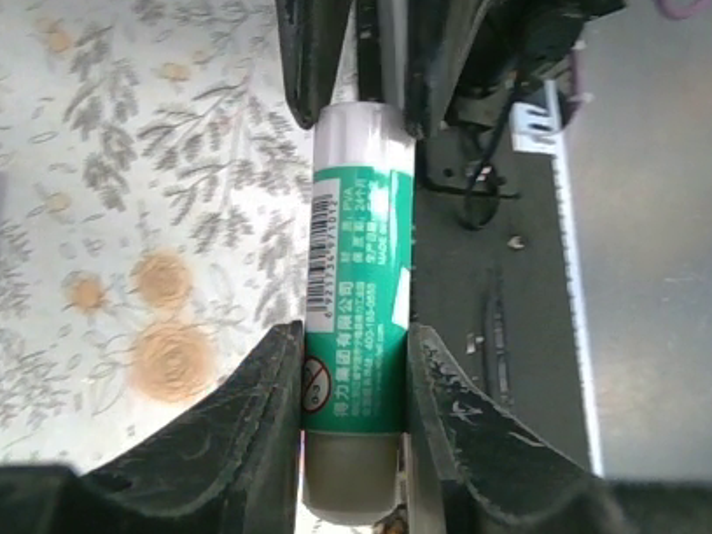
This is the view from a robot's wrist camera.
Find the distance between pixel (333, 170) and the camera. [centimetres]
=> 13.7
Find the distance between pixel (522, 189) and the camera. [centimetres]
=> 50.1
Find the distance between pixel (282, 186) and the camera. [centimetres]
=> 43.0
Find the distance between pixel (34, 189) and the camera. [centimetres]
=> 37.2
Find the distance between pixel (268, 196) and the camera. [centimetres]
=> 42.5
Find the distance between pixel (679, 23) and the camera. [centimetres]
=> 62.5
